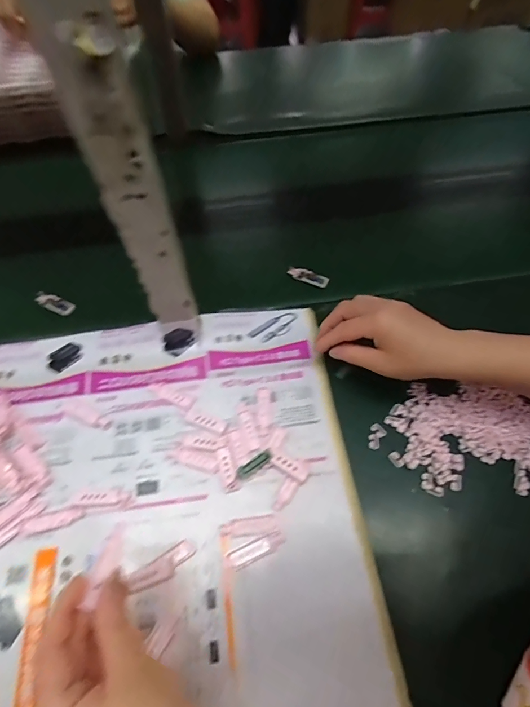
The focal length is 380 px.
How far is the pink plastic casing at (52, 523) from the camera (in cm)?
35.7
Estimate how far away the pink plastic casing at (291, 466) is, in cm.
37.7
